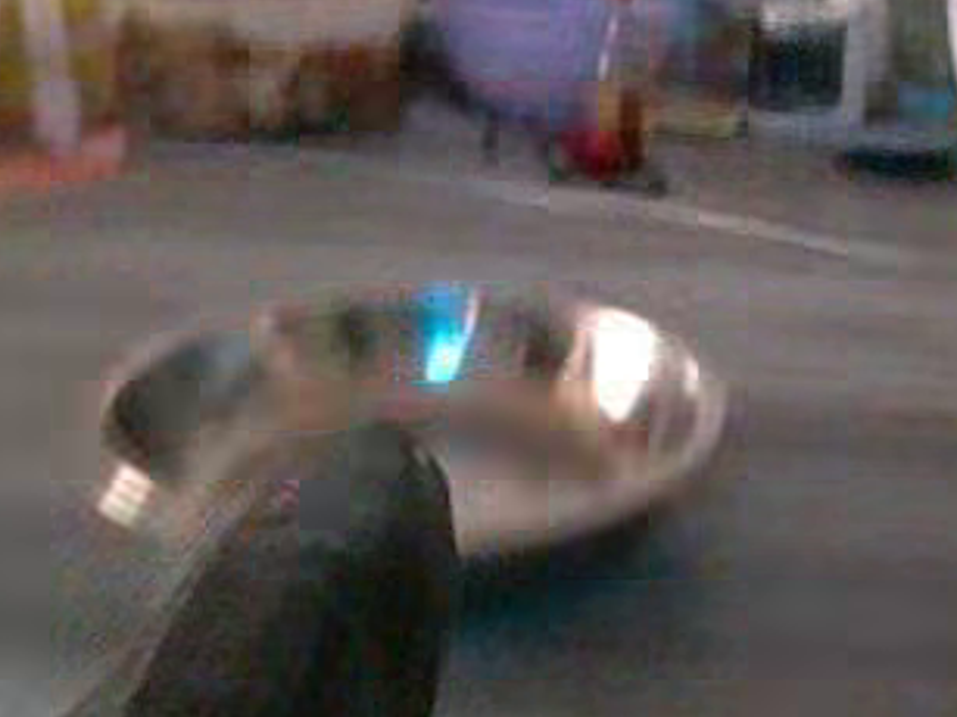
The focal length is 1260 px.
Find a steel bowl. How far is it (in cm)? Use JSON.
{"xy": [568, 416], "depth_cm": 30.3}
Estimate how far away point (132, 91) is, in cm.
57.6
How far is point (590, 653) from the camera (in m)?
0.23
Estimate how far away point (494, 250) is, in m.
0.46
